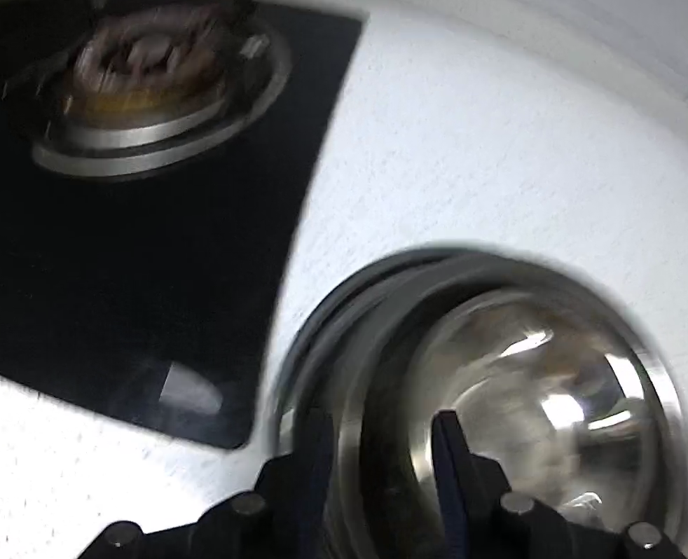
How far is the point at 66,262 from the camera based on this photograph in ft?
0.574

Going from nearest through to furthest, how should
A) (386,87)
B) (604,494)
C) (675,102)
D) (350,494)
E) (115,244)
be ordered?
(350,494) < (604,494) < (115,244) < (386,87) < (675,102)

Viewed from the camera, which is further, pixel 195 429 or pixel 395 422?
pixel 195 429

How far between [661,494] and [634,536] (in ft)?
0.389

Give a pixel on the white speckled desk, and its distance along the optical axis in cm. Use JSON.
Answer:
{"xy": [494, 174], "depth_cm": 25.9}

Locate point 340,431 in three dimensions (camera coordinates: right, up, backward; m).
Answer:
(-0.002, -0.047, -0.126)

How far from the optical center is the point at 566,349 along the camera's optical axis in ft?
0.541

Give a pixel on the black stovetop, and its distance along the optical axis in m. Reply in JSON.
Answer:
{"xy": [108, 258], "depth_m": 0.180}

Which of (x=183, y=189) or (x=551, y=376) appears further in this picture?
(x=183, y=189)

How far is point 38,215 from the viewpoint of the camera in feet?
0.600

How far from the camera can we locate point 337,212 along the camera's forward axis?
0.219 m

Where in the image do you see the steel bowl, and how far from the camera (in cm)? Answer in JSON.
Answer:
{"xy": [529, 398], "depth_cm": 16.6}

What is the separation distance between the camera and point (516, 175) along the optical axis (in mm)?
263

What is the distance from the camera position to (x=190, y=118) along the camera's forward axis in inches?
8.60

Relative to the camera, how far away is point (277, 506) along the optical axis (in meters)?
0.081

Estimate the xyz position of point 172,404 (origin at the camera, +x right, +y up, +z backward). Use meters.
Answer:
(-0.070, -0.049, -0.157)

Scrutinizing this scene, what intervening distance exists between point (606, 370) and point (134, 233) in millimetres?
226

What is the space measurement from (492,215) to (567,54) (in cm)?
28.2

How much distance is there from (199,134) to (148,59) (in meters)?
0.072

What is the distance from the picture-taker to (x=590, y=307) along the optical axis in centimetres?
16.4
